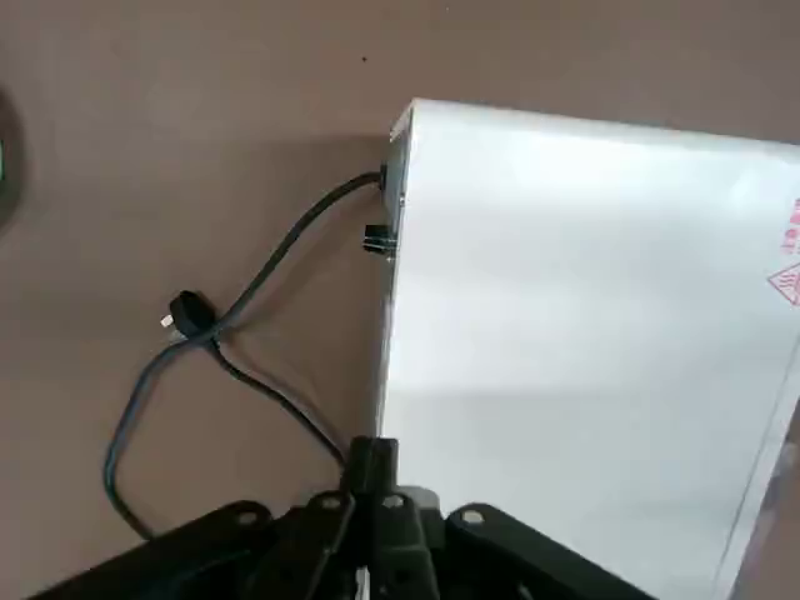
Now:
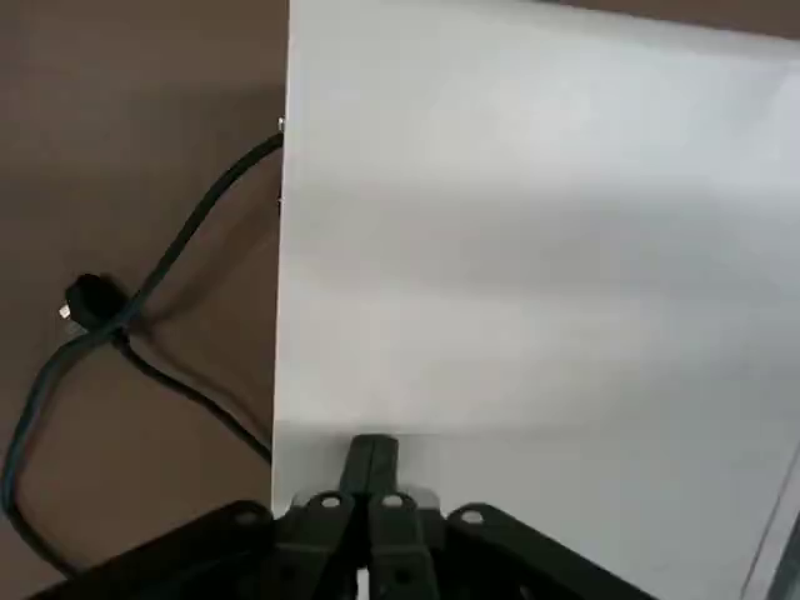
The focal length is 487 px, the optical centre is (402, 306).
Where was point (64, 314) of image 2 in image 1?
[165, 323]
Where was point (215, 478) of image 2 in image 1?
[283, 465]
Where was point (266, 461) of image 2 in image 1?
[328, 452]
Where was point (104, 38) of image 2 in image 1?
[213, 100]
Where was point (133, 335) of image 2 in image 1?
[221, 342]
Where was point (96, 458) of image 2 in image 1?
[184, 445]
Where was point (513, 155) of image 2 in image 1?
[560, 225]
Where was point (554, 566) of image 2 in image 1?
on the gripper
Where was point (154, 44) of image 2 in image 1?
[252, 104]
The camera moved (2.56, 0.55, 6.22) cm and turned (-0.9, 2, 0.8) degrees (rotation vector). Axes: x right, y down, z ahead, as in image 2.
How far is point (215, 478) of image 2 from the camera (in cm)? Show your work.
Match in image 1: (283, 465)
Lens distortion: small
Corrected for the turn = (283, 465) rotated by (0.9, -2, -0.8) degrees = (268, 460)
Disparity in x = 268 − 215 = 53 px
Pixels from centre = 268 − 402 = -134 px
Depth = (focal length × move right − pixels from centre × move ahead) / disparity = (487 × 2.56 − (-134) × 6.22) / 53 = (1246.72 − (-833.48)) / 53 = 2080.2 / 53 = 39.2 cm
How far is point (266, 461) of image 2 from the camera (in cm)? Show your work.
Match in image 1: (328, 452)
Lens distortion: small
Corrected for the turn = (328, 452) rotated by (0.9, -2, -0.8) degrees = (313, 446)
Disparity in x = 313 − 266 = 47 px
Pixels from centre = 313 − 402 = -89 px
Depth = (focal length × move right − pixels from centre × move ahead) / disparity = (487 × 2.56 − (-89) × 6.22) / 47 = (1246.72 − (-553.58)) / 47 = 1800.3 / 47 = 38.3 cm
